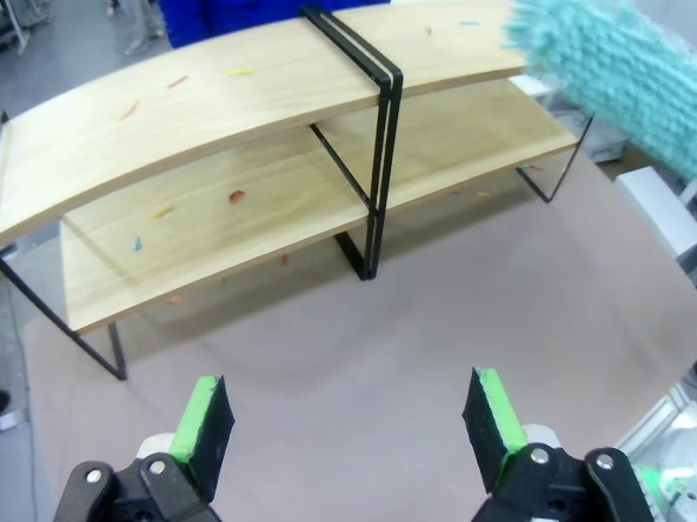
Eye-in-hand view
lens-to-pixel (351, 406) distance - 56.1 centimeters.
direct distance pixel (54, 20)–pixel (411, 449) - 423.6 centimeters.
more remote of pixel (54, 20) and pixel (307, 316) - Pixel (54, 20).
